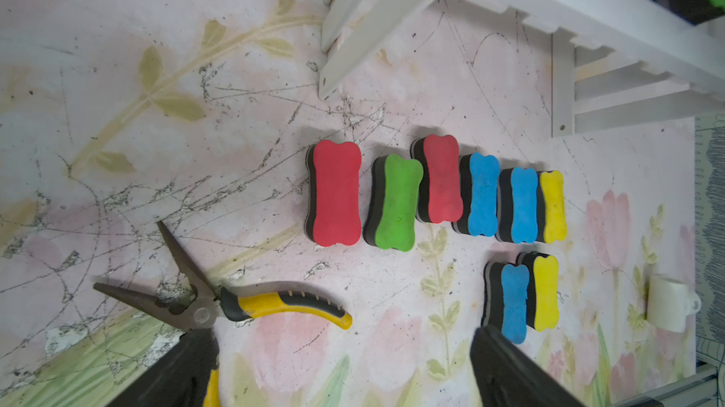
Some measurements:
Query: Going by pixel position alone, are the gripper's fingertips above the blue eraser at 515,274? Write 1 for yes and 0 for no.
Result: 0
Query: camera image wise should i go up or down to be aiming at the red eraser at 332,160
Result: up
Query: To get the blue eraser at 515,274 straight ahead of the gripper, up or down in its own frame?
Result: down
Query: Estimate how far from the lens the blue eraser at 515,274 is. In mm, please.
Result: 271 millimetres
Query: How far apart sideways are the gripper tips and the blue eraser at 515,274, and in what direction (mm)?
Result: right by 171 millimetres
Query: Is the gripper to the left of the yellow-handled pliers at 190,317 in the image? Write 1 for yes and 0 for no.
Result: 0
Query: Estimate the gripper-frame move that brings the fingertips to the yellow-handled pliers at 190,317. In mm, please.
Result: left by 94 millimetres; down by 56 millimetres; forward by 56 millimetres
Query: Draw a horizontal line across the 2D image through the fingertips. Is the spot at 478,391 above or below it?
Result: below
